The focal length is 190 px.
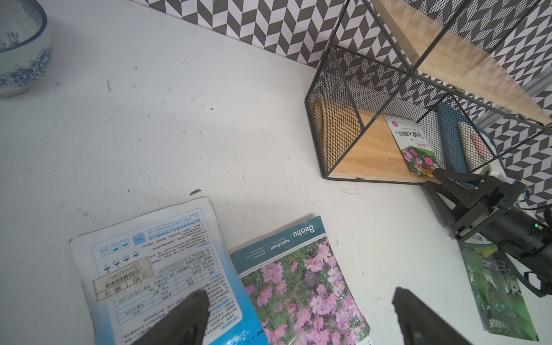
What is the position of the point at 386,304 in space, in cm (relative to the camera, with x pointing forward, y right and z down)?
(23.5, 11.7, 13.9)

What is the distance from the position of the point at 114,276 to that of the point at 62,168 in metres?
0.107

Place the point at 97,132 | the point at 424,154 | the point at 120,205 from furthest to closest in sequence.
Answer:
the point at 424,154
the point at 97,132
the point at 120,205

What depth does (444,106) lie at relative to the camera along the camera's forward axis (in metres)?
0.546

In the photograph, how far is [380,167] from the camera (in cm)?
33.9

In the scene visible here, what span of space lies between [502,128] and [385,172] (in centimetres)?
63.4

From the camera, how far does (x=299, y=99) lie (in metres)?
0.359

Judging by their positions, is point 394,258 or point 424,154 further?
point 424,154

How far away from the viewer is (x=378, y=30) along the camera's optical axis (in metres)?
0.405

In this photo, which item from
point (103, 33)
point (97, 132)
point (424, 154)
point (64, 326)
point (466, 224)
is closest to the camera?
point (64, 326)

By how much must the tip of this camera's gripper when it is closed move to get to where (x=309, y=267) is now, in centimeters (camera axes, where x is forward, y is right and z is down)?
(11.3, 2.2, 3.5)

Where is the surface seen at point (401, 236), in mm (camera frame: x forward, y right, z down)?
(295, 171, 77)

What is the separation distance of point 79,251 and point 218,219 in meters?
0.106

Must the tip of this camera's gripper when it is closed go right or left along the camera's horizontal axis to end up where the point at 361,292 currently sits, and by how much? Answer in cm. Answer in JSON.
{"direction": "right", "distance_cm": 8.5}

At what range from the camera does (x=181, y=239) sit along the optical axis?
0.181 m

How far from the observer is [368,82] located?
486 mm

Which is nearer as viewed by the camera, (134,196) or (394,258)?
(134,196)

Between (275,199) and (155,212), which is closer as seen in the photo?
(155,212)

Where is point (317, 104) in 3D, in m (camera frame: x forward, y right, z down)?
(0.323, 0.048, -0.121)

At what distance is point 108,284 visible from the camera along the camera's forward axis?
0.151m

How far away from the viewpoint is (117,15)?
284 mm

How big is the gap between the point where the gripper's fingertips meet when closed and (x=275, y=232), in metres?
0.128

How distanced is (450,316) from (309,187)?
0.251 m

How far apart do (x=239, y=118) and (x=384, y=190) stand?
25.8 centimetres

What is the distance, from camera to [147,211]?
0.604ft

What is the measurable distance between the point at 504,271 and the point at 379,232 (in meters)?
0.281

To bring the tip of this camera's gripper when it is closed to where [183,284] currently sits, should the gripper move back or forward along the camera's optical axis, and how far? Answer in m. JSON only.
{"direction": "forward", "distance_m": 0.071}
